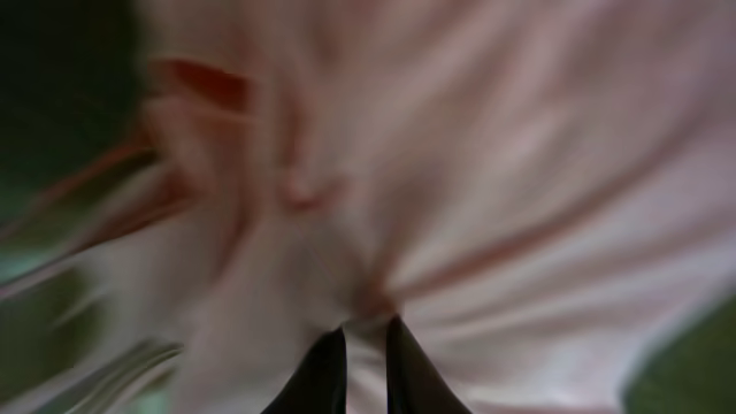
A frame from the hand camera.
How far from the camera would you say the spot at <174, 66> is?
1: 22.7 inches
2: 10.9 inches
3: 5.2 inches
3
Give me the direct distance from the spot at <566, 284> to the spot at <100, 50>.
1: 3.4 inches
2: 2.2 inches
3: 5.4 inches
4: 8.5 inches
4
Can you tell how far the spot at <100, 50> is from the camera?
1: 3.2 inches
2: 8.9 inches
3: 5.4 inches
3
Work out how far the spot at <564, 307> is from the spot at <174, 66>.
1: 16.5 inches
2: 7.7 inches
2
From the camera, how far is the spot at <297, 309>?
1: 3.1 inches
2: 6.2 inches
2
is the spot at <569, 91> further away than 3 inches from cam
1: Yes
2: No
1
Looking at this photo, what's the depth of the spot at <566, 284>?
1: 6.8 inches
2: 23.4 inches
3: 12.6 inches
1
